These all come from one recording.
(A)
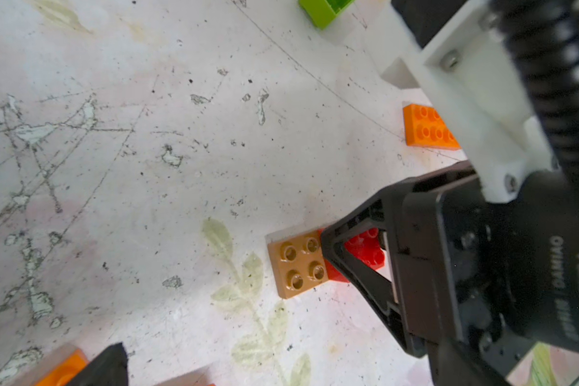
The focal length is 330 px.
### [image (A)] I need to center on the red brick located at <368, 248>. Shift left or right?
right

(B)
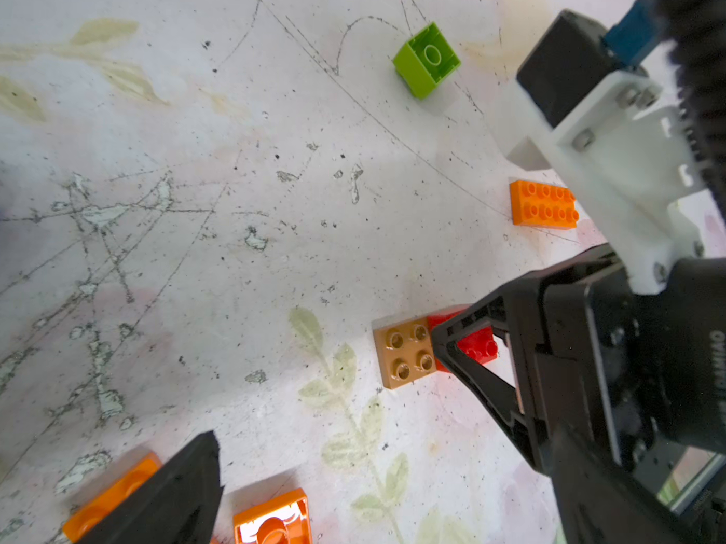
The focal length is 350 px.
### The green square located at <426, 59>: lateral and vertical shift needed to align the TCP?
Adjust 2.5 cm right and 9.1 cm up.

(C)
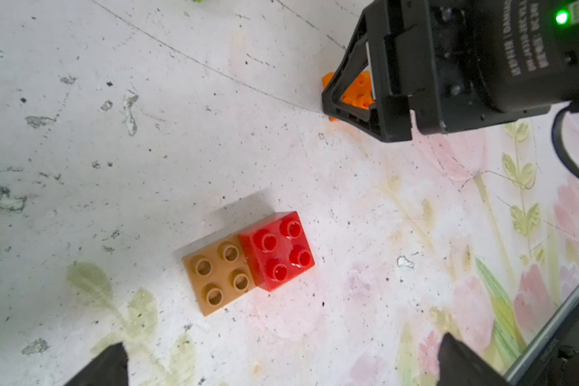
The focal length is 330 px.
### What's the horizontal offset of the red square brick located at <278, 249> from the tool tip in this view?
Probably 0.4 cm left.

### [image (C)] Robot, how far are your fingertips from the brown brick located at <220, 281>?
The gap is 9.3 cm.

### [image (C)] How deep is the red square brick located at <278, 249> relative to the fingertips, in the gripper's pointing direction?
About 8.1 cm, forward only.

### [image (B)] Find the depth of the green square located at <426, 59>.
Maybe 22.7 cm.

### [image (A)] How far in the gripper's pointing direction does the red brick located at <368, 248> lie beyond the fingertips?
9.6 cm or so.

